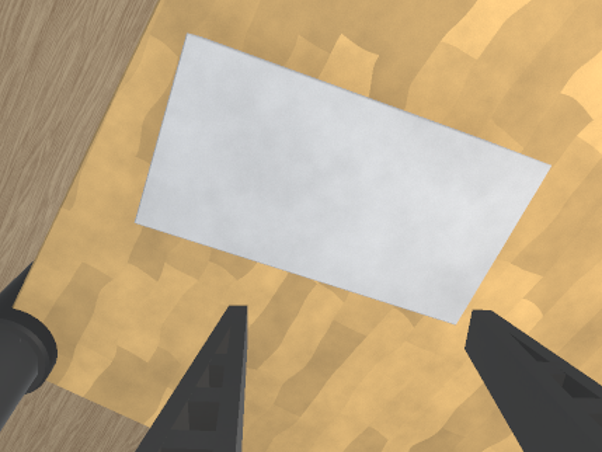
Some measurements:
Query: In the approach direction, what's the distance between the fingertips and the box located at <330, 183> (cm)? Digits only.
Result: 17.6
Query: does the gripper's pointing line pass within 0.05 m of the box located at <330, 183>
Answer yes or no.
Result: yes
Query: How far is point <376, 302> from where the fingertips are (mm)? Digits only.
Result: 310
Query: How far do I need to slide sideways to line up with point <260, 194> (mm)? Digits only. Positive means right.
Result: -27
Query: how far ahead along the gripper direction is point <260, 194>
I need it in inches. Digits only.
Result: 6.9
